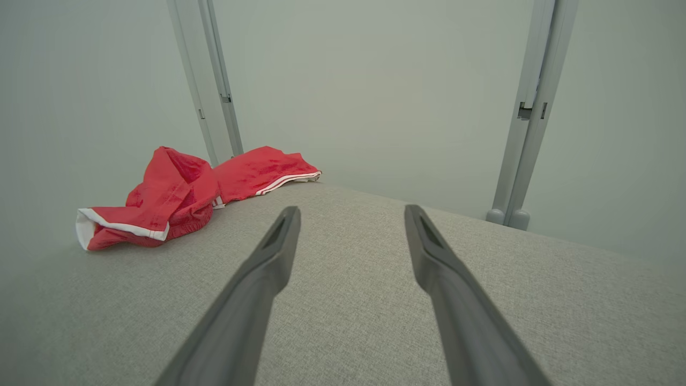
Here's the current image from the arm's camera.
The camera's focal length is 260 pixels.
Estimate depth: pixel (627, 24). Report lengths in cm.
I'd say 41.9cm.
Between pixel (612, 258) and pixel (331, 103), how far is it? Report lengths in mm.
Straight line: 685mm.
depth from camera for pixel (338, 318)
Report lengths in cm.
23.7cm or so.
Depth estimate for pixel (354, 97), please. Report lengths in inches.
The camera is 28.8in from pixel (354, 97).
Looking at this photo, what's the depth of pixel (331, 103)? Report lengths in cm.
Somewhere near 77.7cm.
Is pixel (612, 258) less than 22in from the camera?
Yes
